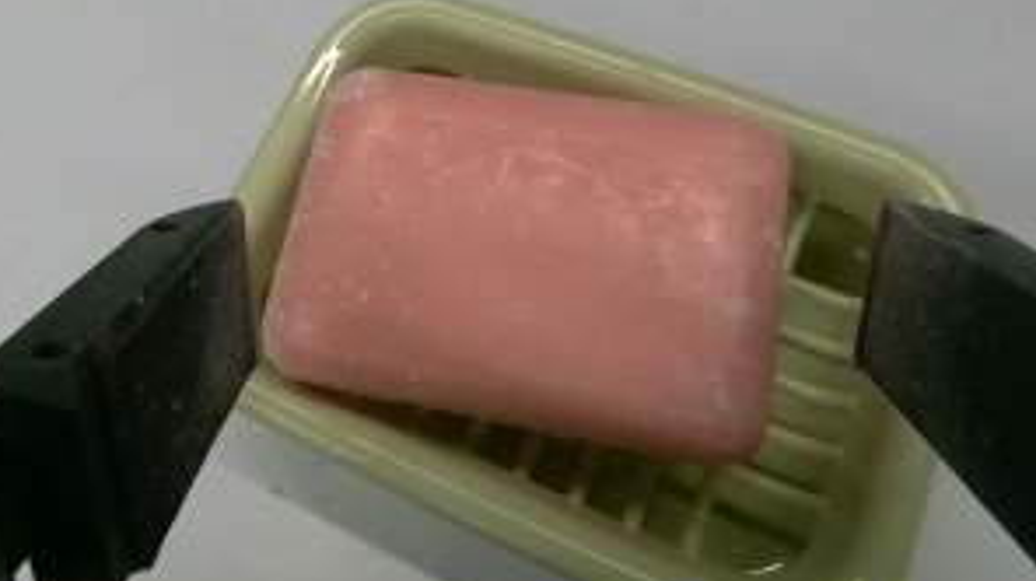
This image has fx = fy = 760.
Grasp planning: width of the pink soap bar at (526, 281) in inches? 2.0
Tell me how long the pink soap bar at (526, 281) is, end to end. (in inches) 2.9
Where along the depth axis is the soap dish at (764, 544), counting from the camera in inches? 4.6
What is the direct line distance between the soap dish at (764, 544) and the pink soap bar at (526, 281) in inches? 2.2
